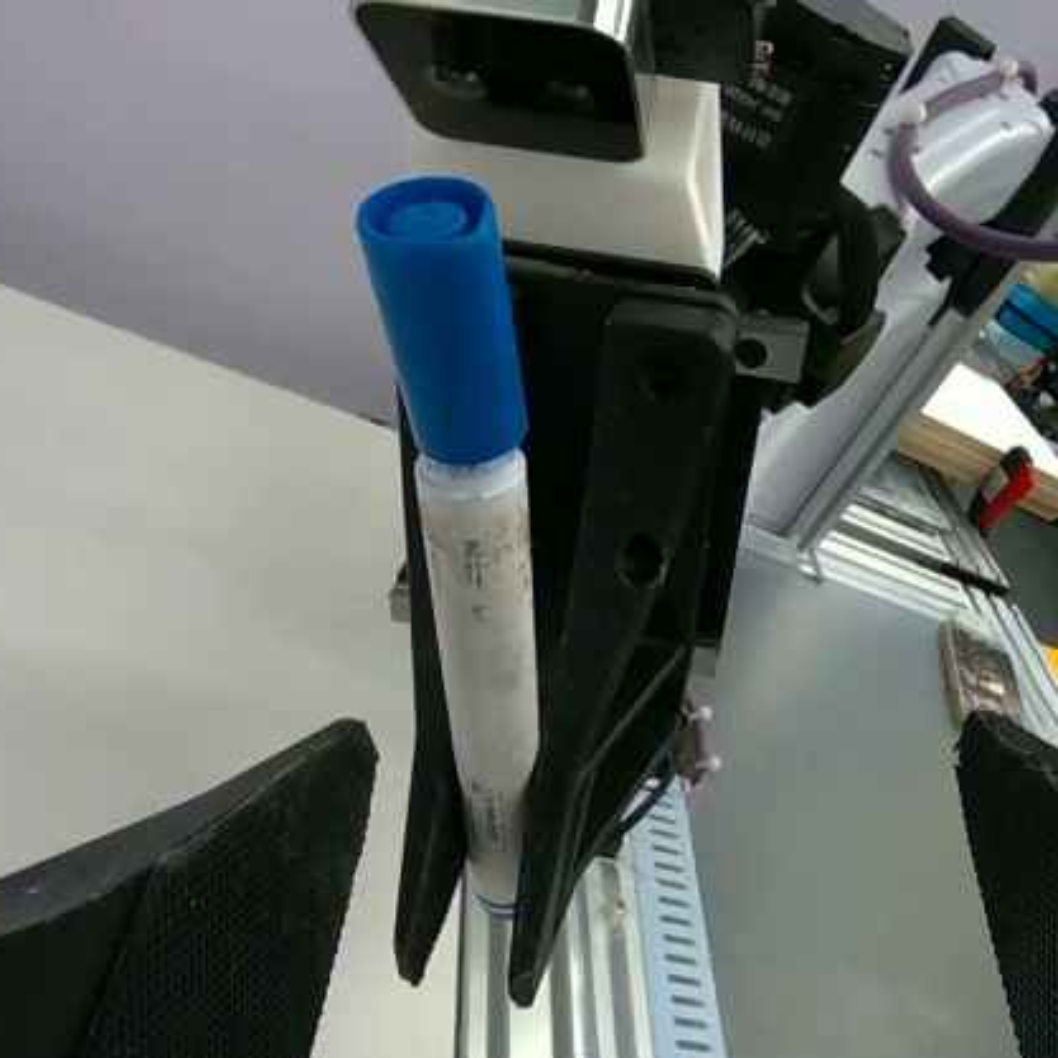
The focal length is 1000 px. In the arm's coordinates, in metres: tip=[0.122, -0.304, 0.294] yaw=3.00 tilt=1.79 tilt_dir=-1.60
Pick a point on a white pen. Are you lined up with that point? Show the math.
White pen: pixel (478, 635)
Going straight down, the gripper lands at: (542, 911)
Gap right in the image ≈ -0.030 m
Gap up in the image ≈ 0.005 m
Image right, in the arm's axes = (cos(yaw), sin(yaw)) = (cos(3.00), sin(3.00)) = (-0.990, 0.141)
Image up, in the arm's axes = (-sin(yaw), cos(yaw)) = (-0.141, -0.990)
Move = gap right × image right + gap up × image up = -0.030 × (-0.990, 0.141) + 0.005 × (-0.141, -0.990) = (0.029, -0.009) m
Target = tip + move = (0.122, -0.304) + (0.029, -0.009) = (0.151, -0.313) m
Length of the move = √(0.029² + (-0.009)²) = 0.030 m
Lined up (within 0.02 m)? 0.030 ≥ 0.02, so no
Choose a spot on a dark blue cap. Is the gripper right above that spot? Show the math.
Dark blue cap: pixel (442, 318)
Going straight down, the gripper lands at: (542, 911)
Gap right in the image ≈ -0.050 m
Gap up in the image ≈ -0.003 m
Image right, in the arm's axes = (cos(yaw), sin(yaw)) = (cos(3.00), sin(3.00)) = (-0.990, 0.141)
Image up, in the arm's axes = (-sin(yaw), cos(yaw)) = (-0.141, -0.990)
Move = gap right × image right + gap up × image up = -0.050 × (-0.990, 0.141) + (-0.003) × (-0.141, -0.990) = (0.050, -0.004) m
Target = tip + move = (0.122, -0.304) + (0.050, -0.004) = (0.172, -0.308) m
Length of the move = √(0.050² + (-0.004)²) = 0.050 m
Lined up (within 0.02 m)? 0.050 ≥ 0.02, so no
